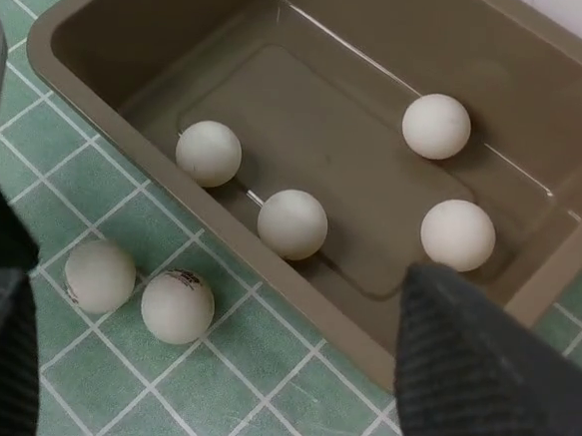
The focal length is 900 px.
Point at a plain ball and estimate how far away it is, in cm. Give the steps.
Location: (434, 121)
Edge pixels: (402, 126), (470, 126)
Size in the image = 470 - 402 = 68 px
Real size ≈ 4.0 cm
Distance from the camera = focal length × real size / size in the image = 900 × 4.0 / 68 = 52.9 cm
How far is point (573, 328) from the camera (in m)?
0.506
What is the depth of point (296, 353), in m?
0.499
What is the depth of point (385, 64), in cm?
60.4
